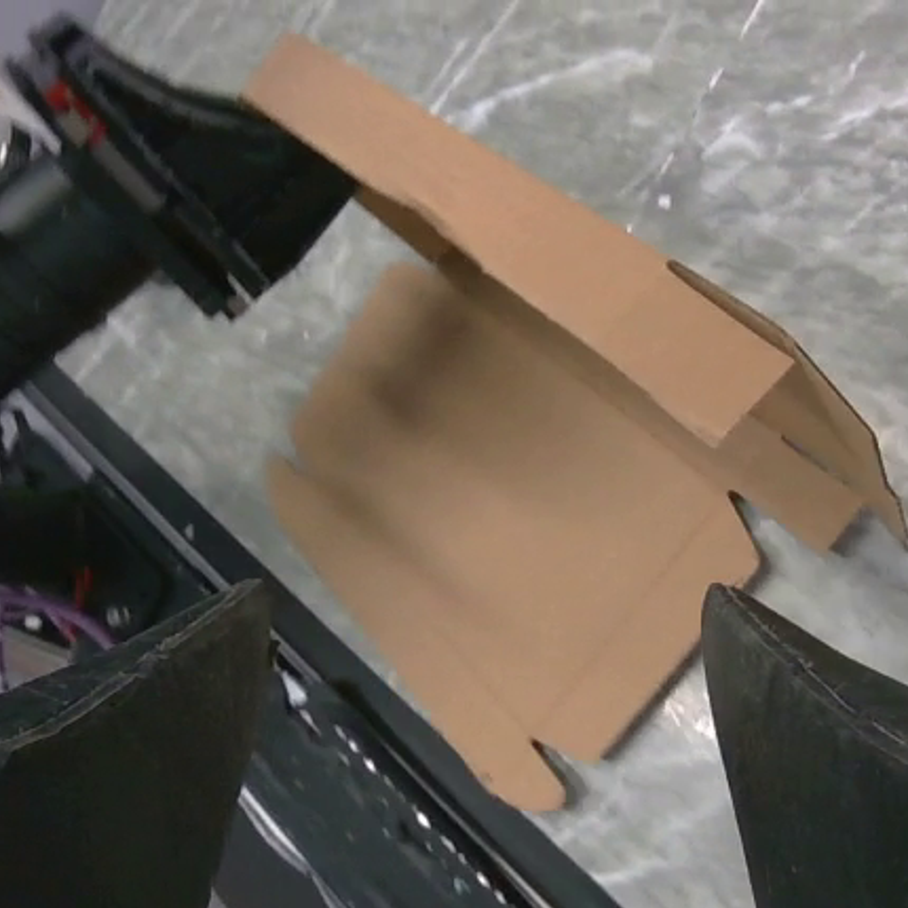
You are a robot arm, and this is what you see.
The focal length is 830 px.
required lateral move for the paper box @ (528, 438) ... right
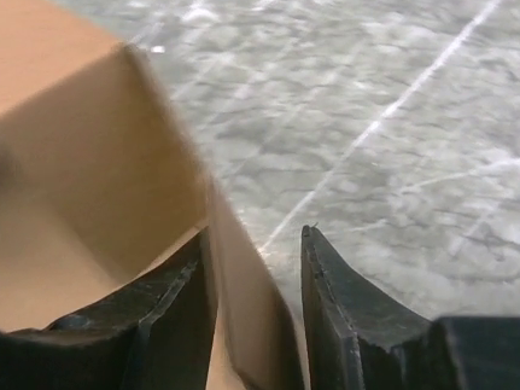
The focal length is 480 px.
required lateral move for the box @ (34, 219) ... left
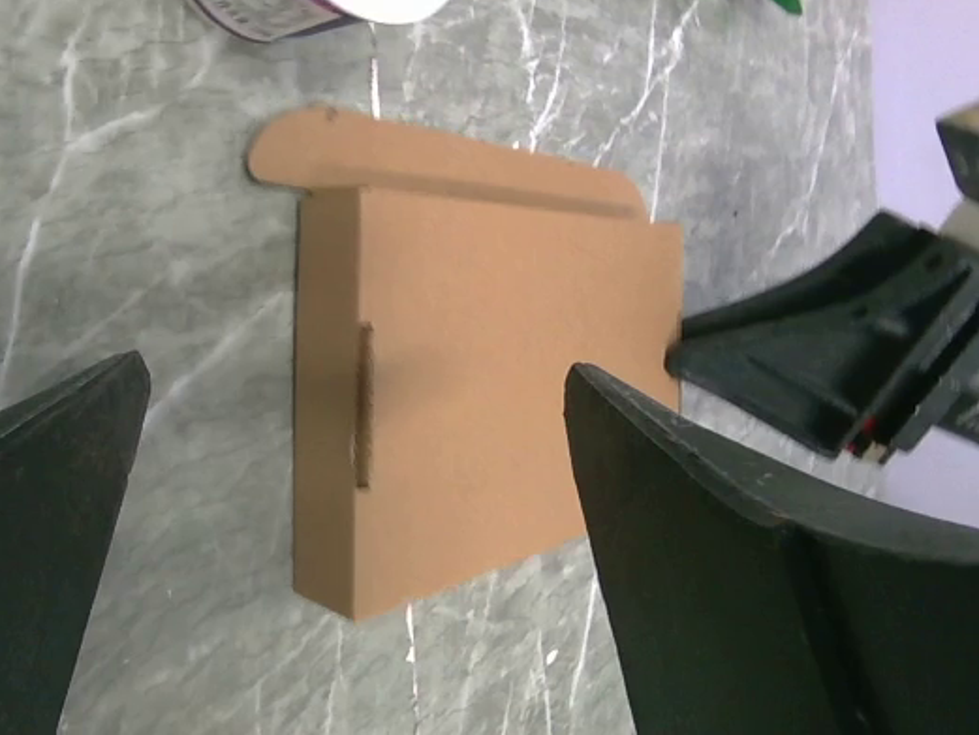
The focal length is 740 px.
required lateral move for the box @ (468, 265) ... right
